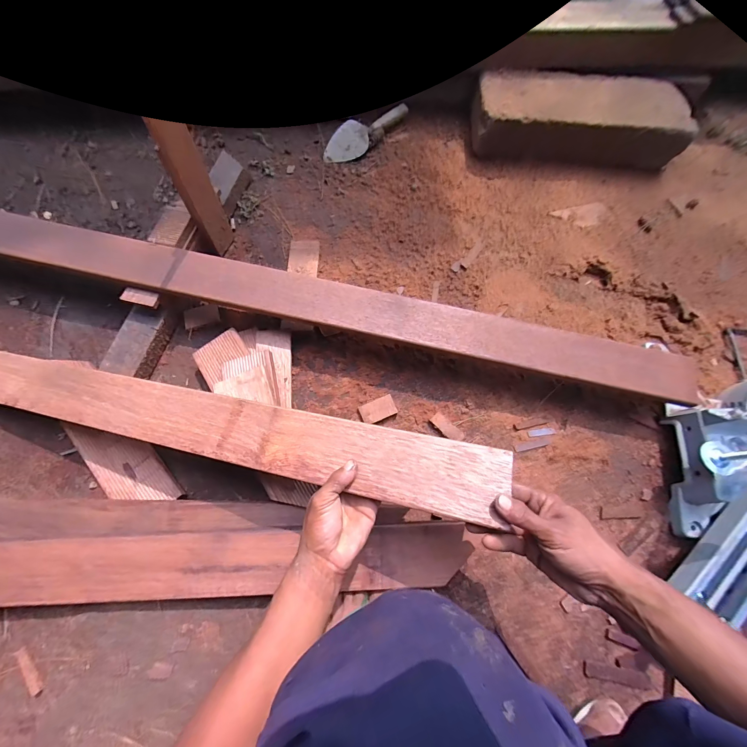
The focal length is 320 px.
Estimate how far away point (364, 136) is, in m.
0.802
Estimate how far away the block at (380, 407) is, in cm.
58.8
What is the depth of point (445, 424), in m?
0.575
